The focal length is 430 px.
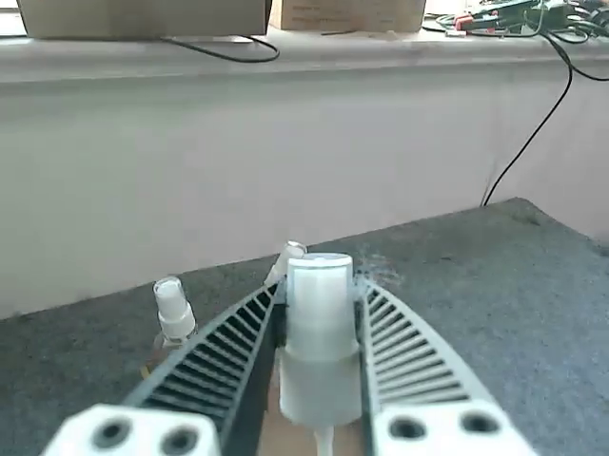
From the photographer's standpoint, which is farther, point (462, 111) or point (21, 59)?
point (462, 111)

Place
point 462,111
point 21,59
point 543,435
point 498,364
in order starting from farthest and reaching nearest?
point 462,111 → point 498,364 → point 543,435 → point 21,59

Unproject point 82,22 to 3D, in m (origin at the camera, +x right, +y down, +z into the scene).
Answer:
(-0.165, -0.153, 0.321)

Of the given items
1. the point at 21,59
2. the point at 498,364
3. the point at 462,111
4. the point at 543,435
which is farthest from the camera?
the point at 462,111

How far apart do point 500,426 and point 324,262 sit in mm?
65

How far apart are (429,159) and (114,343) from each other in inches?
17.87

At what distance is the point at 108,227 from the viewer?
1.459 ft

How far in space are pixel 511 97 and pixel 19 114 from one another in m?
0.596

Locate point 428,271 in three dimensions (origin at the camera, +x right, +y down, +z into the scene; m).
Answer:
(0.165, 0.058, 0.569)

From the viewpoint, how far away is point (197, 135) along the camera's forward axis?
1.442 feet

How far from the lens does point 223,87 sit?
0.425 meters

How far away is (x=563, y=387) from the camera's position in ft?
1.349

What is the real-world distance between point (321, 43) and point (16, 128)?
0.286 meters

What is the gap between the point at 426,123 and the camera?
567 mm

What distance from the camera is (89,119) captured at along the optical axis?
15.27 inches

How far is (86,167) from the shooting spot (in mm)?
407

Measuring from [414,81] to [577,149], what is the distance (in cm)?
38.5

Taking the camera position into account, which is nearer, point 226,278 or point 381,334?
point 381,334

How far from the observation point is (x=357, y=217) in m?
0.592

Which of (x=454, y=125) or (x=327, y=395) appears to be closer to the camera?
(x=327, y=395)

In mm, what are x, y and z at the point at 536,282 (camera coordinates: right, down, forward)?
(302, 72, 561)

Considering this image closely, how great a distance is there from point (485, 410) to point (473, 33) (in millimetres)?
559

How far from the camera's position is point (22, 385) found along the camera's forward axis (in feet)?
1.245
